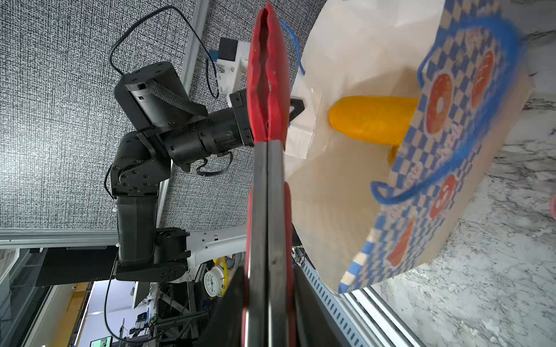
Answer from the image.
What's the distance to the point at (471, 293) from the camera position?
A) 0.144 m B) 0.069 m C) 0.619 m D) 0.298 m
D
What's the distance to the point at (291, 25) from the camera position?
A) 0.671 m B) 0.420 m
A
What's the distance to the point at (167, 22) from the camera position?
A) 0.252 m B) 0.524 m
B
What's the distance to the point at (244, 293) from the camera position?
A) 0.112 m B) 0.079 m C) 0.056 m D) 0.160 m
B
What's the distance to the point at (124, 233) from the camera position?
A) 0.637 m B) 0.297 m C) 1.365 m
B
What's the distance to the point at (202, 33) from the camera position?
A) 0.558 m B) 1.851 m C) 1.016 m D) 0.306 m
A
